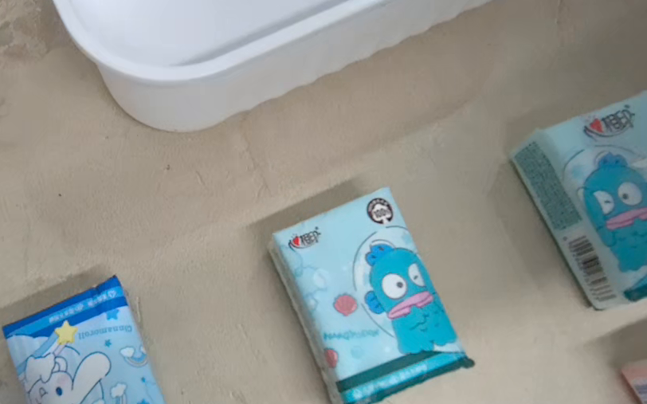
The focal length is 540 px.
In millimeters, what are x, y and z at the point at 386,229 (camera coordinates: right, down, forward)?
(22, 11, 227)

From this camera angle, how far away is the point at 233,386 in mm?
219

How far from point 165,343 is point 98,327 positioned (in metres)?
0.04

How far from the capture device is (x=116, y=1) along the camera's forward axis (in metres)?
0.27

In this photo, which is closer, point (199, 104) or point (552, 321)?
point (199, 104)

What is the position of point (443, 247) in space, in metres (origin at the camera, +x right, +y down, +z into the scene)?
(0.049, 0.020, 0.259)

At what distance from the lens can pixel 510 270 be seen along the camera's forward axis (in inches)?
10.30

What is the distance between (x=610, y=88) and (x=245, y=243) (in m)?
0.19

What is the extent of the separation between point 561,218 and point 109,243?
194 mm

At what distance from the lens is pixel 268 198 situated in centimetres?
25.1

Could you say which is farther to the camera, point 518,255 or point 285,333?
point 518,255

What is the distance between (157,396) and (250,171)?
0.353ft

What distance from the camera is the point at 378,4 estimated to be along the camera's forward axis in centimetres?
21.8

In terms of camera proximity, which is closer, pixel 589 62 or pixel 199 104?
pixel 199 104

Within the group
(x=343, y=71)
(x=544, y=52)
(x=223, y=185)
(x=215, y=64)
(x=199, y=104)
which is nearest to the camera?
(x=215, y=64)

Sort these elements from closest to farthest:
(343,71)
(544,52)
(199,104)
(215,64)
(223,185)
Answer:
(215,64)
(199,104)
(223,185)
(343,71)
(544,52)

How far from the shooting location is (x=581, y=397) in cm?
24.9

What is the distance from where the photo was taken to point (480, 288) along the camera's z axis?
0.839ft

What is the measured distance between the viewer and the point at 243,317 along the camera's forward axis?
0.23 m

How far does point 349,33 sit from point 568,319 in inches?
5.73

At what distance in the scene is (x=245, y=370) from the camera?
223 mm

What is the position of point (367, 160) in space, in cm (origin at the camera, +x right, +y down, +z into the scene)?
(1.7, -1.7, 26.7)
